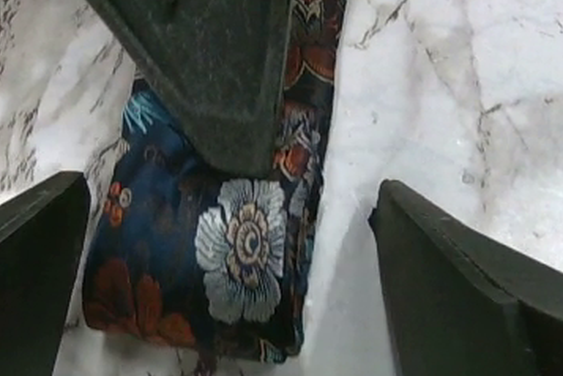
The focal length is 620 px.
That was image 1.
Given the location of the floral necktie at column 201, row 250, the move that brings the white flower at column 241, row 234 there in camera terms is 0.8 cm to the left, 0.3 cm down and 0.0 cm back.
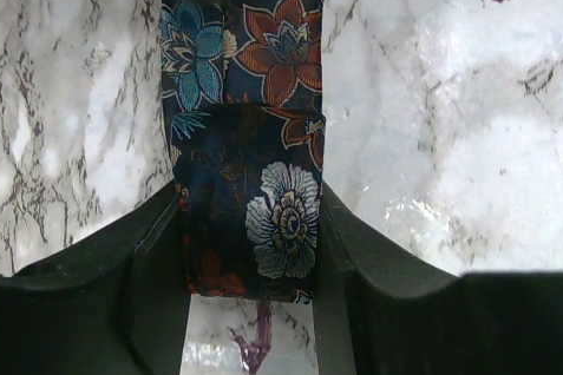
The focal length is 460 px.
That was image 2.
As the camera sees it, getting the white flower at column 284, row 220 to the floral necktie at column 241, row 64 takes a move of 1.0 cm to the left, 3.8 cm up and 0.5 cm forward.
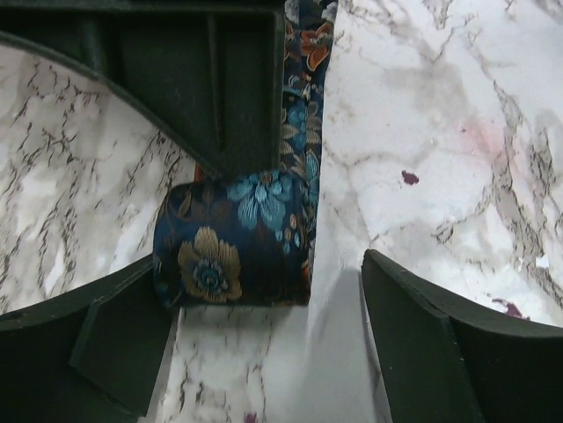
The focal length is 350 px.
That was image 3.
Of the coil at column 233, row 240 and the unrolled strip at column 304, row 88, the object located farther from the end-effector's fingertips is the unrolled strip.
